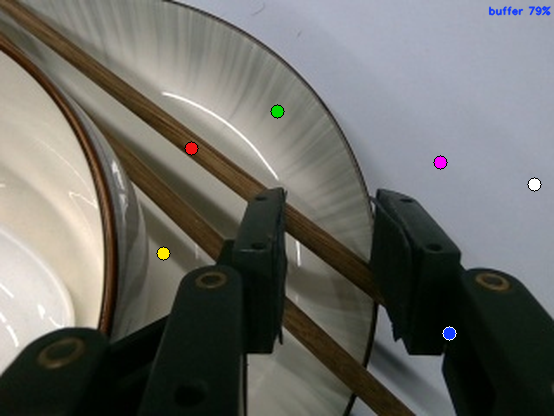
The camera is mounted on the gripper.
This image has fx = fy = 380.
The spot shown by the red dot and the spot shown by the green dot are 1.3 inches apart.
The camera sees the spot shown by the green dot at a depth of 5.1 inches.
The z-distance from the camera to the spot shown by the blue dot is 2.9 inches.
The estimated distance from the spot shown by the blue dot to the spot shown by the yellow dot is 3.6 inches.
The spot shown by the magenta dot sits 6.0 inches from the camera.
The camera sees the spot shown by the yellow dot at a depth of 5.1 inches.
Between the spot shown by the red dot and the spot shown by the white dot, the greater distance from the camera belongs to the spot shown by the white dot.
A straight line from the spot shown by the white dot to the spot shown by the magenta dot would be 1.6 inches long.
